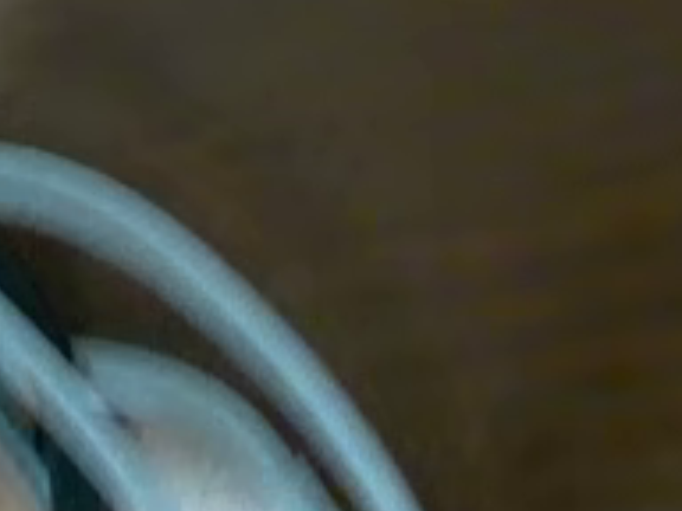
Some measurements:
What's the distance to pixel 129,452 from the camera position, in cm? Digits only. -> 11.0
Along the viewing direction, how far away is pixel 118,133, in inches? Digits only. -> 4.2
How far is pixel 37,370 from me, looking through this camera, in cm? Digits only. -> 11.0
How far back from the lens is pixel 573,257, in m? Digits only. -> 0.103
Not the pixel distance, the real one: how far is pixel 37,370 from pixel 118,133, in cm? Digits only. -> 2.5
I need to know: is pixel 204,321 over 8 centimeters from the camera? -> yes
